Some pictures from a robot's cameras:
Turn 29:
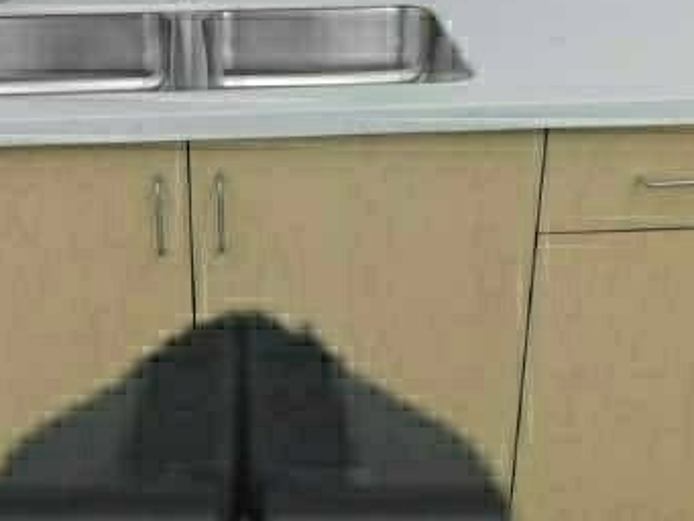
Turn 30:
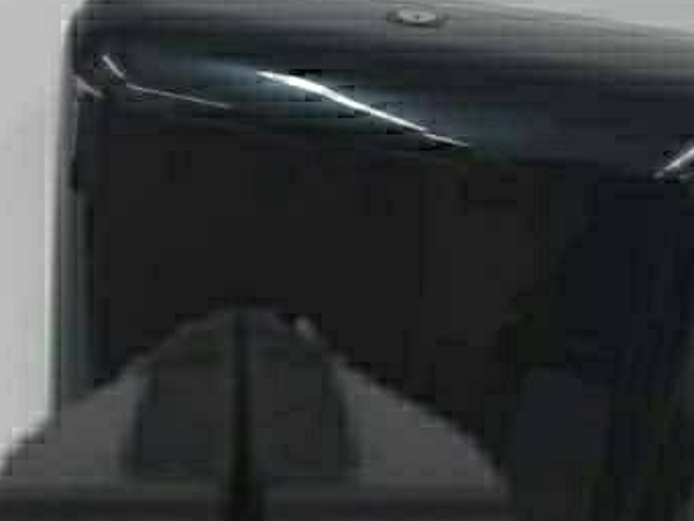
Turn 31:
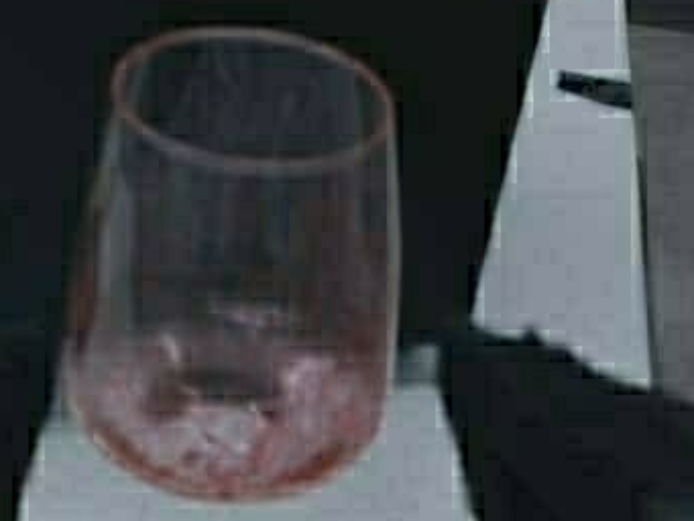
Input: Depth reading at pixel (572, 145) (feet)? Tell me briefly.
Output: The scene depth at pixel (572, 145) is 2.4 feet.
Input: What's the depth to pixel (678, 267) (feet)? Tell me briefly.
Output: The distance between the lens and pixel (678, 267) is 7.4 feet.
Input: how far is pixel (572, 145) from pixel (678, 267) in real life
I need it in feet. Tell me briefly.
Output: The distance from pixel (678, 267) to pixel (572, 145) is 5.1 feet.
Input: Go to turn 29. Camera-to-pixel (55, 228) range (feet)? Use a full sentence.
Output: The distance from the camera to pixel (55, 228) comes out to 5.3 feet.
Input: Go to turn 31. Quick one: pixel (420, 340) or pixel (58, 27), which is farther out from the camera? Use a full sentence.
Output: When pixel (58, 27) and pixel (420, 340) are compared by camera distance, the farther is pixel (420, 340).
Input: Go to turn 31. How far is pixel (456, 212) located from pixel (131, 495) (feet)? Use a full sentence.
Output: The direct distance between pixel (456, 212) and pixel (131, 495) works out to 0.6 feet.
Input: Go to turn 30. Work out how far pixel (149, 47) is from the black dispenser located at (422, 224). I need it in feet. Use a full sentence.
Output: Going straight from pixel (149, 47) to the black dispenser located at (422, 224) covers 0.5 feet.
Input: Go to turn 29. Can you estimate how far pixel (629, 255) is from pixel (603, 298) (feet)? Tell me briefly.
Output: Straight-line distance, pixel (603, 298) to pixel (629, 255): 0.2 feet.
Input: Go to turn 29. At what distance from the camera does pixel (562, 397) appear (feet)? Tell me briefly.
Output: The photo places pixel (562, 397) at a depth of 5.9 feet.
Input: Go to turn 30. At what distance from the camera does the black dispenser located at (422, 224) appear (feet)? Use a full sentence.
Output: The z-distance from the camera to the black dispenser located at (422, 224) is 1.8 feet.
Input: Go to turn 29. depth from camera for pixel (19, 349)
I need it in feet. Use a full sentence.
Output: Relative to the camera, pixel (19, 349) sits at a depth of 5.5 feet.
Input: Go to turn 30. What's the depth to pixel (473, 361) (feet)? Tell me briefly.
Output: Pixel (473, 361) lies at roughly 1.8 feet from the camera.
